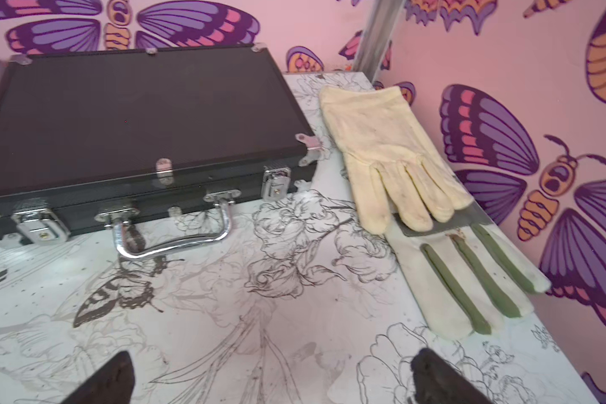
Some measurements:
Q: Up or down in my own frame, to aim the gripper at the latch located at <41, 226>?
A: down
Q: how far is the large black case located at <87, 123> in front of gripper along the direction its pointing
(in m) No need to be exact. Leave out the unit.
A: 0.21
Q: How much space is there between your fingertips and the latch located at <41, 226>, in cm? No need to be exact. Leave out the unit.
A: 24
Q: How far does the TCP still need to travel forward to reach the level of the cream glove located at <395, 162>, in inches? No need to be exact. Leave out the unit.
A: 10
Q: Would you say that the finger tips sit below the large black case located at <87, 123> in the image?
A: yes
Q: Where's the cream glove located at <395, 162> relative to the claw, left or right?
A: right
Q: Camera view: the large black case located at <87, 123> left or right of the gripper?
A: left
